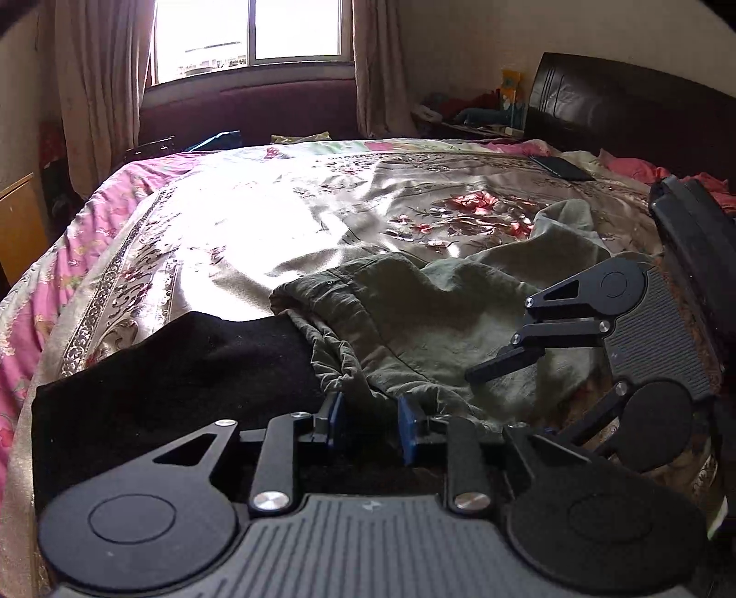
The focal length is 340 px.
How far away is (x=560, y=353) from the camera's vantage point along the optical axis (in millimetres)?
256

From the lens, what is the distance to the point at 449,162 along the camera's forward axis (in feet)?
2.833

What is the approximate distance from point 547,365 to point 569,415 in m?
0.045

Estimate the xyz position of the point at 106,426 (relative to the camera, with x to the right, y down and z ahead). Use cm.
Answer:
(-15.4, 6.2, 14.9)

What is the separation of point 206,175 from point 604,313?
35.12 inches

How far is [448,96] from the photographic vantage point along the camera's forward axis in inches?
77.91

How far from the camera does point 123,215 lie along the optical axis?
59.6 centimetres

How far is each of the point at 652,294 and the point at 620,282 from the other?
0.078 ft

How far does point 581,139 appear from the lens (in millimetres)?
1215

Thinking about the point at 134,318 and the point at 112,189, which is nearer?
the point at 134,318

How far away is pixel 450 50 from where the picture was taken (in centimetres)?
179.3

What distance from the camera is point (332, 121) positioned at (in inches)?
75.95

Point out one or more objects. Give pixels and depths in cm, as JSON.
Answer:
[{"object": "green pants", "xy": [415, 316], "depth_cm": 28.0}, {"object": "black cloth", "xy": [175, 369], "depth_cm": 18.9}, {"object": "bed", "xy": [275, 221], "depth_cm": 49.0}]

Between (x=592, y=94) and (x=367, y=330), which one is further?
(x=592, y=94)

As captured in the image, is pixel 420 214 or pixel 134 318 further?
pixel 420 214

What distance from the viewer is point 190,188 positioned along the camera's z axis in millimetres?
667

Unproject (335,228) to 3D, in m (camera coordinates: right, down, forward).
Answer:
(-0.050, -0.128, 0.469)

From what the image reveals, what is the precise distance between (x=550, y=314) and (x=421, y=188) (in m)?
0.524
